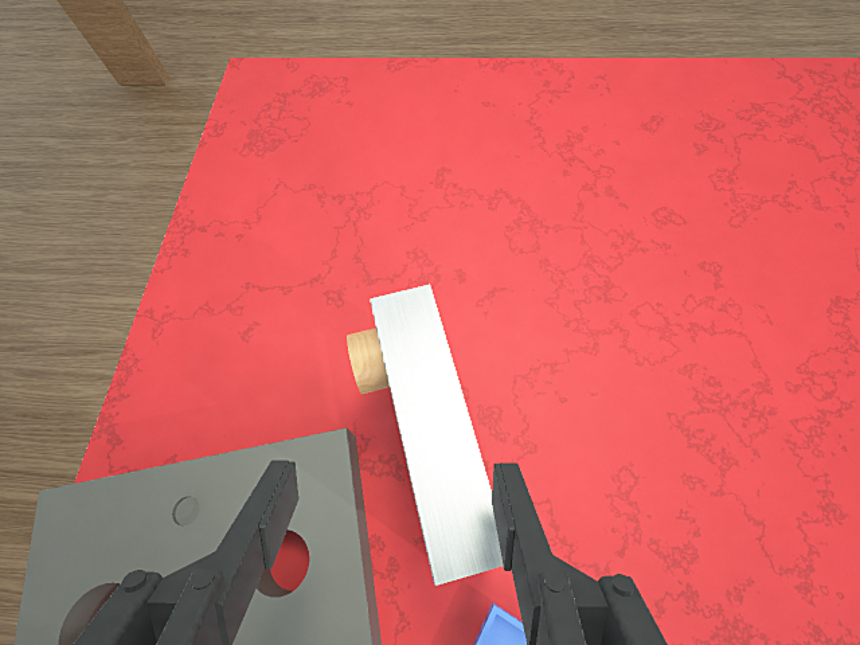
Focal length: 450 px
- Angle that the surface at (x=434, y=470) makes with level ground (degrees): 0
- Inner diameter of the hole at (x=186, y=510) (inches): 0.6
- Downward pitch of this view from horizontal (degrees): 65
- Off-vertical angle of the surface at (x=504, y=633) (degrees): 90
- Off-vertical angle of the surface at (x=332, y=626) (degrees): 90
